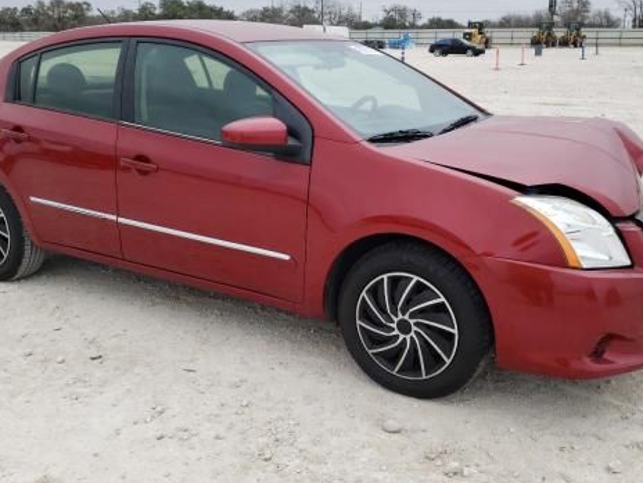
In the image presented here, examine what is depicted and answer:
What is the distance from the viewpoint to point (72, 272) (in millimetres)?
4947

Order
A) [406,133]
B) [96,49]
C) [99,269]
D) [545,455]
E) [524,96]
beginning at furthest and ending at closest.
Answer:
[524,96] → [99,269] → [96,49] → [406,133] → [545,455]

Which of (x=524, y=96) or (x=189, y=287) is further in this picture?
(x=524, y=96)

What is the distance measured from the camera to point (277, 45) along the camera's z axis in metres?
3.88

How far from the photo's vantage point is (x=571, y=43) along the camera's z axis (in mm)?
52384

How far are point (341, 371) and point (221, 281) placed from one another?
762mm

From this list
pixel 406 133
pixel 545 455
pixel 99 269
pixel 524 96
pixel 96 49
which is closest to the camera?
pixel 545 455

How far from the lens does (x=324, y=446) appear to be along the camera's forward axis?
3003mm

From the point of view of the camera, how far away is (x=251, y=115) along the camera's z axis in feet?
11.7

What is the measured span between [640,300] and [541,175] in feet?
2.05

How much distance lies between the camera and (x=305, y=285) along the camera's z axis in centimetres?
347

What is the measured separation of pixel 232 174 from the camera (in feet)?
11.6

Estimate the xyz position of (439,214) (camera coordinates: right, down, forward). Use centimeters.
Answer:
(48, -11, 301)

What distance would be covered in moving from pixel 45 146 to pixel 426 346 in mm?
2495

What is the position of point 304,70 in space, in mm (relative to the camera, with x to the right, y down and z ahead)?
(-88, -866, 3693)

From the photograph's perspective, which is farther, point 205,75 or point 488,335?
point 205,75

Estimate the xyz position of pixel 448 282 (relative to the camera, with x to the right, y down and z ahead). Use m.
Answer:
(0.52, 0.17, 3.04)

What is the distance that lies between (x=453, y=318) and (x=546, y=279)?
1.40 ft

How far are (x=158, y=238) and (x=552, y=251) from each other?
2.04m

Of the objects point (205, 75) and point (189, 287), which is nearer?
point (205, 75)

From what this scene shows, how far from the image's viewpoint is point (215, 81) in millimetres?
3696

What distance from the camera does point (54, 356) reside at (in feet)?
12.4

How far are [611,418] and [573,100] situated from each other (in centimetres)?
1354
